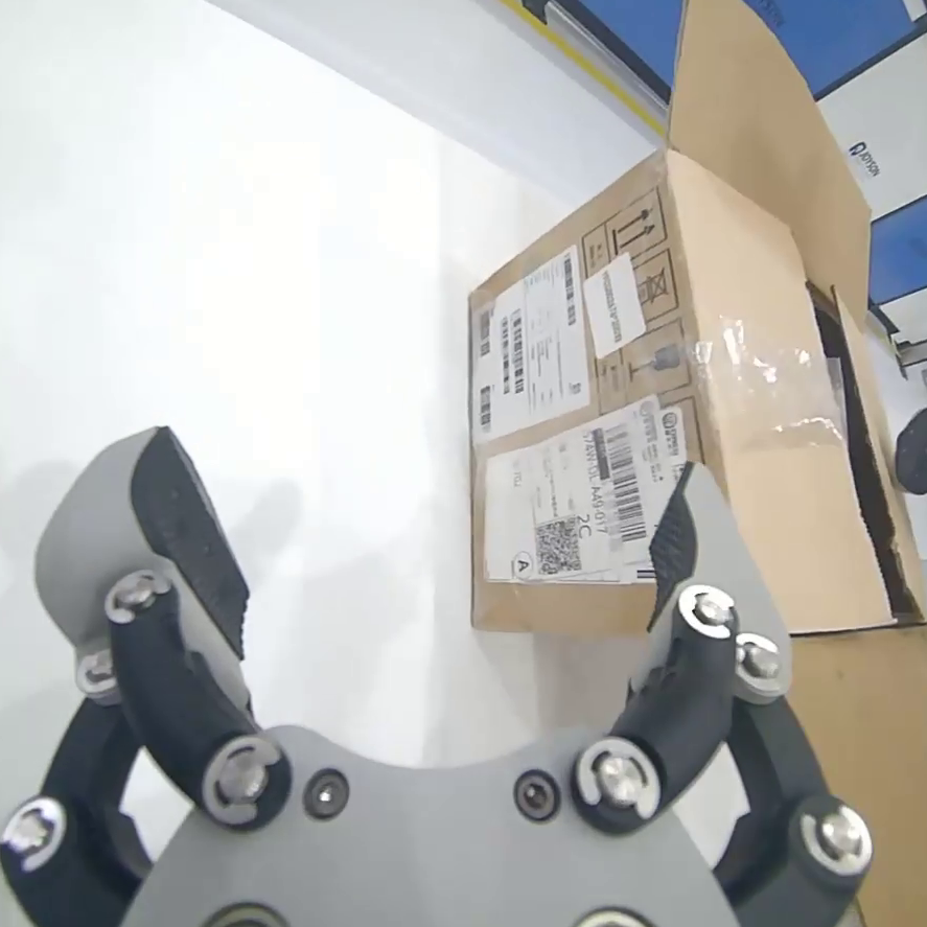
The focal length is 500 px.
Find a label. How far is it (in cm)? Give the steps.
Pixel: (575, 506)
Edges: (585, 424), (585, 581)
Span in pixels = 581 - 424 = 157 px
Physical span ≈ 7.8 cm
Distance from the camera = focal length · physical span / span in pixels = 500 · 7.8 / 157 = 24.8 cm
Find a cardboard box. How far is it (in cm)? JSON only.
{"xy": [682, 318], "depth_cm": 22.3}
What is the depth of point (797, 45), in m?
2.150
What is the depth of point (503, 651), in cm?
31.2
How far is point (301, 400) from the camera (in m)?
0.276
